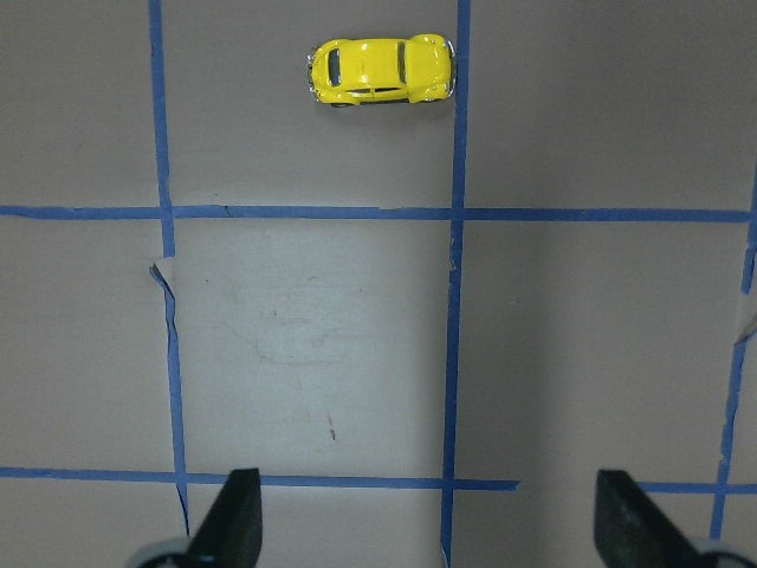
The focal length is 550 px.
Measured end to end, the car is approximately 11.3 cm.
